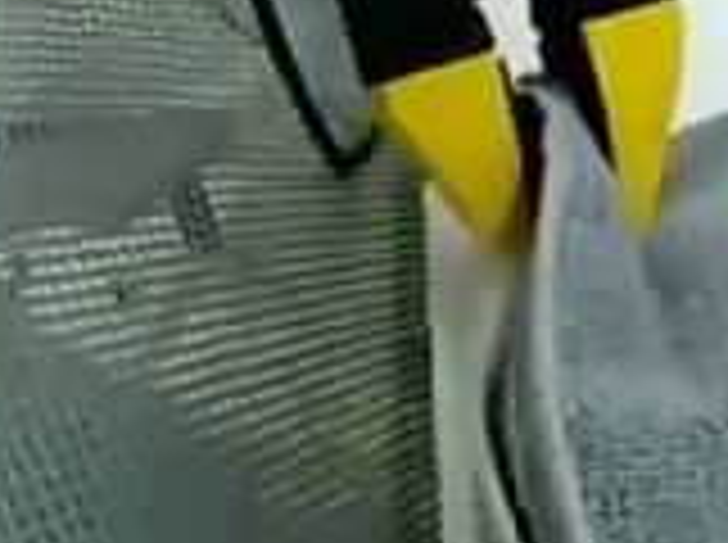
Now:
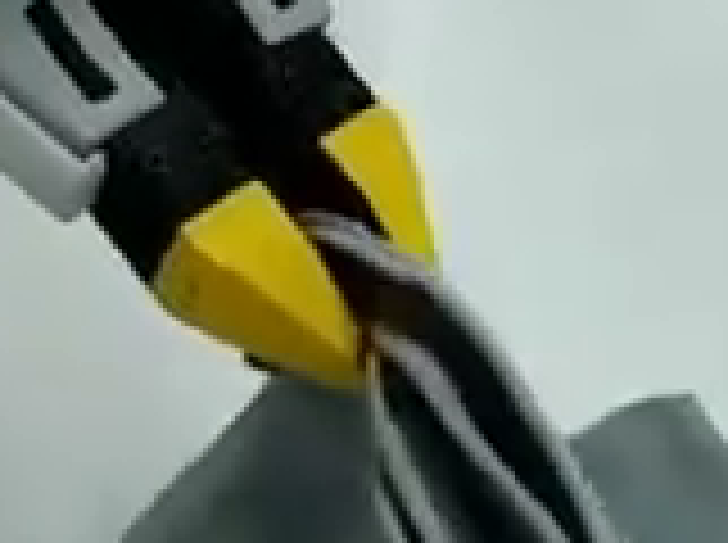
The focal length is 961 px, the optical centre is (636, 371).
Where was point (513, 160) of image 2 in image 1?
out of view
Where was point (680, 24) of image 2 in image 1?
out of view
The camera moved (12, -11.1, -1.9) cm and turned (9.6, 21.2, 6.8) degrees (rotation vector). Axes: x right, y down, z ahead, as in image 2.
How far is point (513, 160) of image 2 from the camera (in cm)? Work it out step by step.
Match in image 1: out of view, so can't triangulate
Estimated depth ≈ 46.6 cm
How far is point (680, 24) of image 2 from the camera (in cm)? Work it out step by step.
Match in image 1: out of view, so can't triangulate
Estimated depth ≈ 61.0 cm
